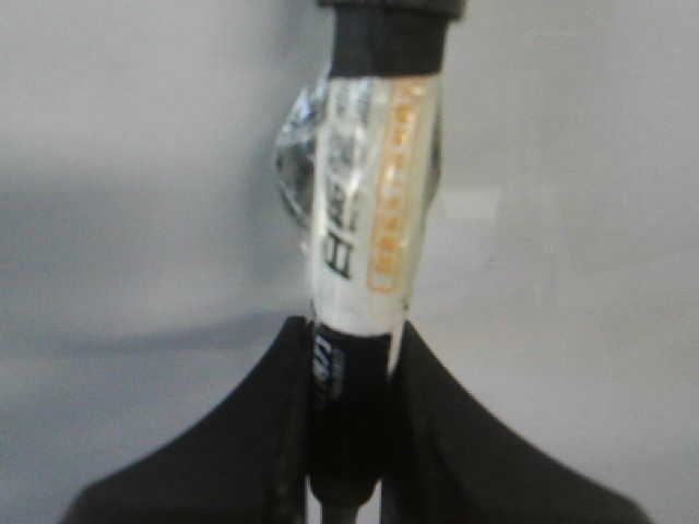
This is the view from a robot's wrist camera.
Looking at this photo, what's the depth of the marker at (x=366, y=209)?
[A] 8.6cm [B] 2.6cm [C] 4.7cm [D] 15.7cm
A
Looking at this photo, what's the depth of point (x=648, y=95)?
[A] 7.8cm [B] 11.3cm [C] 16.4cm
B
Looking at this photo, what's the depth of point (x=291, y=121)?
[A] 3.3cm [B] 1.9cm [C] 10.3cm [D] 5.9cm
C
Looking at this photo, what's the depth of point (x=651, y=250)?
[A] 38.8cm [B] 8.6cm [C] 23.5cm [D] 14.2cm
D
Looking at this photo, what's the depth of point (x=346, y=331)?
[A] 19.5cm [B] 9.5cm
B
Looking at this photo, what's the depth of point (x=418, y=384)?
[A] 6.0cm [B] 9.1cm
B
